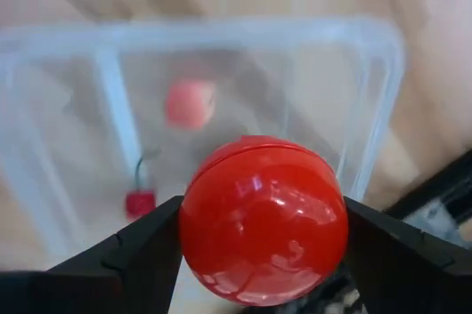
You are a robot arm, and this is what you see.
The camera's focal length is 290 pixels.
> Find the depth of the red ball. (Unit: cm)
The distance from the camera to the red ball comes out to 7.9 centimeters.
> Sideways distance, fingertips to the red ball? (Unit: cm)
The left/right gap between the gripper fingers and the red ball measures 0.5 centimeters to the left.
